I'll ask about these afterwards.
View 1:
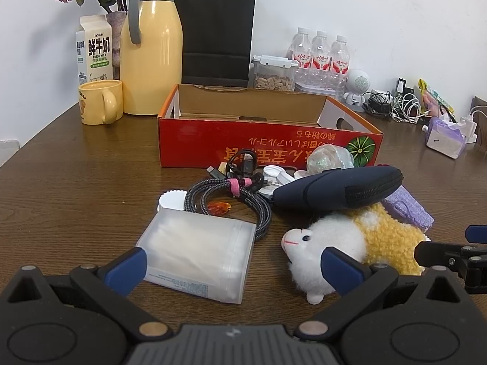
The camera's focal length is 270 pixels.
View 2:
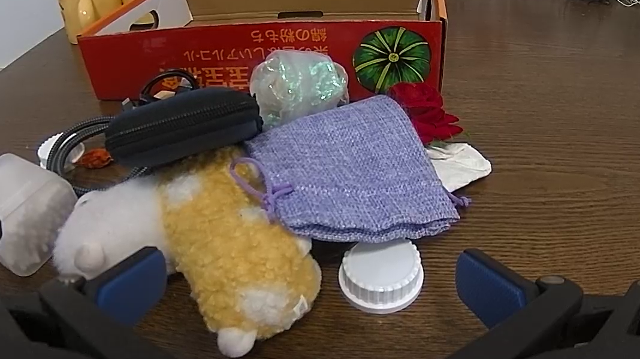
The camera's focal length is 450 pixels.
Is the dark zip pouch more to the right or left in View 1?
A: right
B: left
A: right
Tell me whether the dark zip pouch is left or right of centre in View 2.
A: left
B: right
A: left
